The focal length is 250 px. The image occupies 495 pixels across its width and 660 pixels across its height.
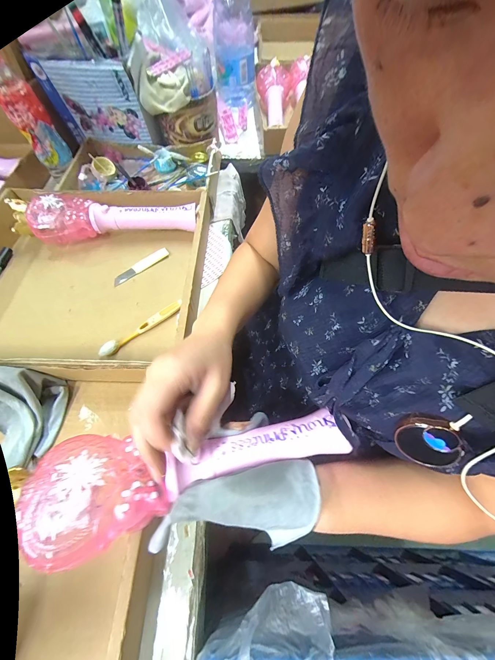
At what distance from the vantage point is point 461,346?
0.181 metres

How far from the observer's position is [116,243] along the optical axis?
0.477 metres

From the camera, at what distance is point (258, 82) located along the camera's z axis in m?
0.694

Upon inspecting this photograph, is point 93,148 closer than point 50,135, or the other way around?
point 50,135

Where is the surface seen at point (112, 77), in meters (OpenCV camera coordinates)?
(-0.244, -0.455, 0.456)

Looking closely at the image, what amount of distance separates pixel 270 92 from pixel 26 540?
36.17 inches

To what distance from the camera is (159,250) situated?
45.2cm

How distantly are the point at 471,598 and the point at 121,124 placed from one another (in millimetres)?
1010

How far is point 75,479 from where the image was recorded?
188mm

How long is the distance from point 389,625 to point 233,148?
0.867 metres

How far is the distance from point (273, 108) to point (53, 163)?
537 millimetres

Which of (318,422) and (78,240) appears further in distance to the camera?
(78,240)

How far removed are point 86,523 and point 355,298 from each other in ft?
0.904

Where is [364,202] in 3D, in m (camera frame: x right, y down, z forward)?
(0.081, -0.088, 0.174)

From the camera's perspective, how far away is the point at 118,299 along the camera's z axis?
41.1cm

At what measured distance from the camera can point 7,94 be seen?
0.410 metres

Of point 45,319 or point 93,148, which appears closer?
point 45,319

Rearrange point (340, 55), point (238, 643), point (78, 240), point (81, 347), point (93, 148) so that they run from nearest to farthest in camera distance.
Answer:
point (340, 55) < point (238, 643) < point (81, 347) < point (78, 240) < point (93, 148)

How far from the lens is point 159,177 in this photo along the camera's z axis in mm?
570

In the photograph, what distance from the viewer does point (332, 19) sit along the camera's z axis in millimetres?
160

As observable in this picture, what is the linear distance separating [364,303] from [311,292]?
0.192 ft

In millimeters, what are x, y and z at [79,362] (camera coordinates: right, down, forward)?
(-206, 40, 311)

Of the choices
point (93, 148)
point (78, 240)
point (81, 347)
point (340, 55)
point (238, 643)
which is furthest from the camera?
point (93, 148)
